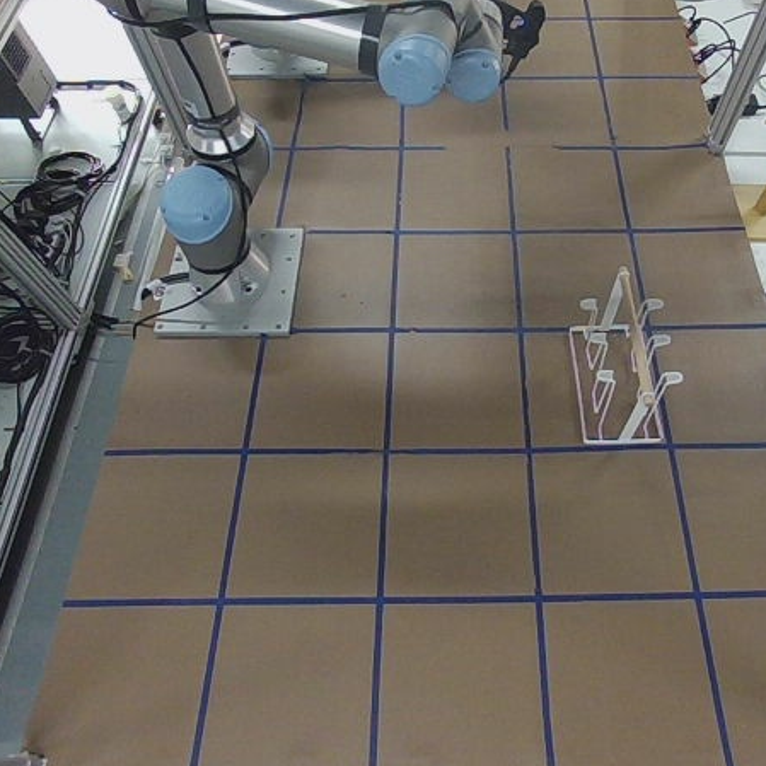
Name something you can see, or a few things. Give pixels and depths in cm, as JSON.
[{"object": "black coiled cable", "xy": [9, 348], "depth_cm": 199.0}, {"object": "white wire cup rack", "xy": [615, 359], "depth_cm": 114.7}, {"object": "grey control box", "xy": [24, 81], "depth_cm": 221.3}]
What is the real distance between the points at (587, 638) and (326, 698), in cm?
38.2
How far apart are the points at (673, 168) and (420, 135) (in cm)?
57.2
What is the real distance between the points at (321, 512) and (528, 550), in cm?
33.5
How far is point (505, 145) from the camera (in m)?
1.42
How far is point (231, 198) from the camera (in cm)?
104.6
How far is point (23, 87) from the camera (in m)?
2.21
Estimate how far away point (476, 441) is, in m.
1.07
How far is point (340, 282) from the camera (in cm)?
123.4
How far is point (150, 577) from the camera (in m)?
0.96
